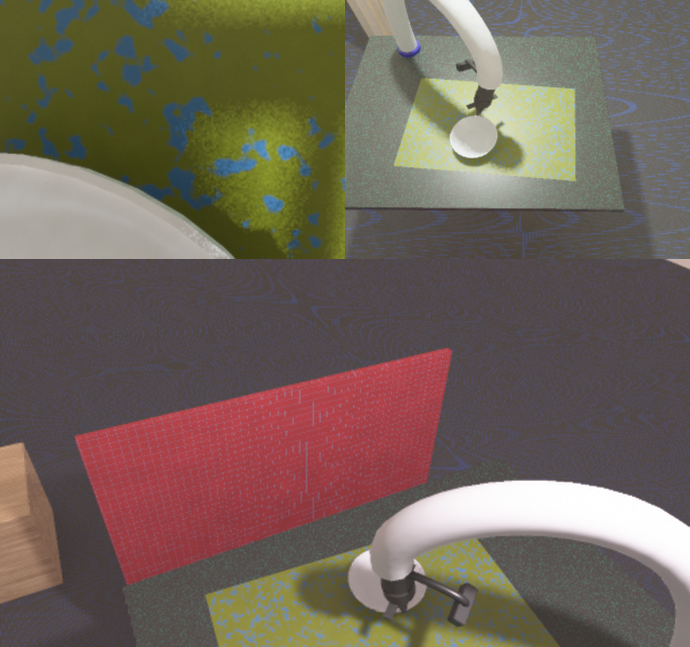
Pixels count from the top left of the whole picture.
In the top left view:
**Question:** Less than 30 cm from the camera: is that where the surface at (120,153) is?
Options: Yes | No
**Answer:** Yes

**Question:** Less than 40 cm from the camera: is that where the surface at (303,24) is?
Options: No | Yes
**Answer:** Yes

**Question:** Less than 30 cm from the camera: is that where the surface at (39,214) is?
Options: No | Yes
**Answer:** Yes

